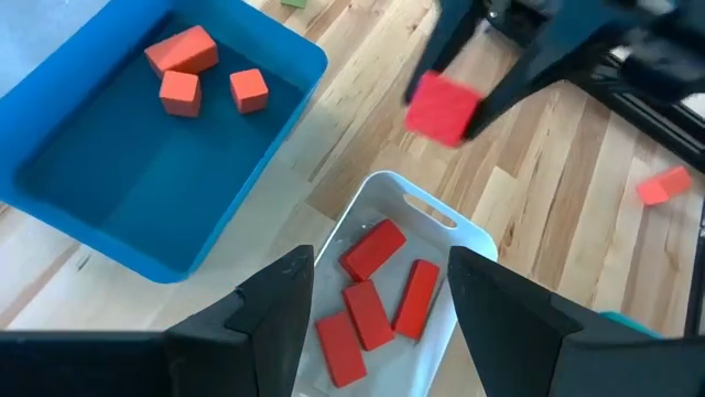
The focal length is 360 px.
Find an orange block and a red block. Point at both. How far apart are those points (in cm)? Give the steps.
Orange block: at (184, 53), depth ~ 34.3 cm
Red block: at (412, 312), depth ~ 34.7 cm
Offset across the image ~ 33.5 cm
Depth offset = 34.7 - 34.3 = 0.4 cm
Straight-line distance = sqrt(offset across the image**2 + depth offset**2) = sqrt(33.5**2 + 0.4**2) = 33.5 cm
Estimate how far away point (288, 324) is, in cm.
7.9
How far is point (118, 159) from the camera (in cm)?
33.1
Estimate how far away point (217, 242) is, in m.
0.335
